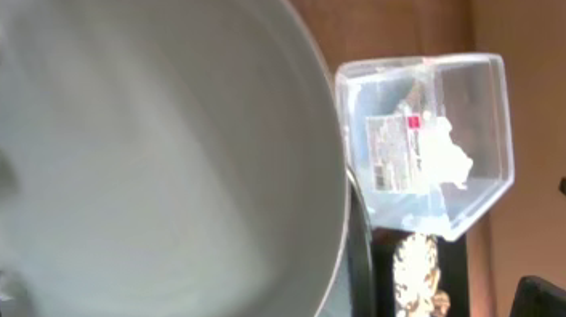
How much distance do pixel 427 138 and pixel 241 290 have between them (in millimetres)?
378

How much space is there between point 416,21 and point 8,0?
2.218 feet

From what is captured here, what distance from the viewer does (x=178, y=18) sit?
0.162 m

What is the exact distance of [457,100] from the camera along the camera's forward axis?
0.813 m

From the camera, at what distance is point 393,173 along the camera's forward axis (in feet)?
1.803

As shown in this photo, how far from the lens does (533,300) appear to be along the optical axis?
0.092 meters

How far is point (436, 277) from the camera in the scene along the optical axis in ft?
2.510

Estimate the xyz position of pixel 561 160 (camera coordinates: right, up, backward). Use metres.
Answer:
(0.511, -0.003, -0.977)

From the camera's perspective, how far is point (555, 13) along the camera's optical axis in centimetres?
95.1

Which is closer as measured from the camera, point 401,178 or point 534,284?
point 534,284

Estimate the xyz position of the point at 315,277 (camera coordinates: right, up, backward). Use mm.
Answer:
(9, -35, -158)

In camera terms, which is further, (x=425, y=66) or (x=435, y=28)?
(x=435, y=28)

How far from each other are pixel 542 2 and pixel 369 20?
0.504 meters

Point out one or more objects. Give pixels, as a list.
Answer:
- pale grey-green plate (130,138)

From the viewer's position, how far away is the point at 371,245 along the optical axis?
22.82 inches

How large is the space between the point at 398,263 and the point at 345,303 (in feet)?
0.440

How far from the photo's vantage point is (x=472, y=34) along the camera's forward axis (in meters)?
0.998

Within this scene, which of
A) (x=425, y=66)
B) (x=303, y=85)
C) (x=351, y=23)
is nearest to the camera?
(x=303, y=85)
